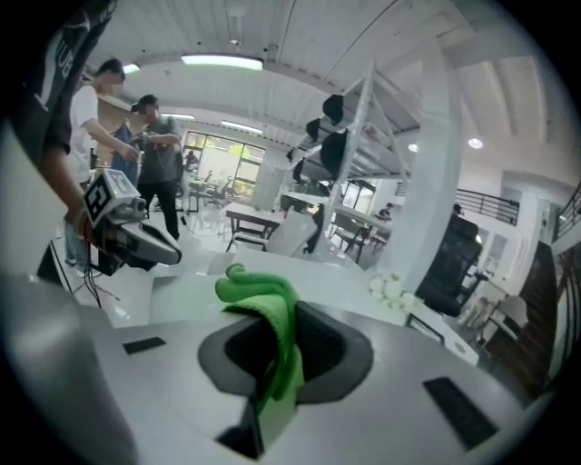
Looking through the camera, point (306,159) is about 1320 mm away.
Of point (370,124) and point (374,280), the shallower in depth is point (374,280).
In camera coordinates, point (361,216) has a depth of 702 mm.
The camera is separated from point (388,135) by 575 mm.
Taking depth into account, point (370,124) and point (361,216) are 497 mm apart.
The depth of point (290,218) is 1012 mm.
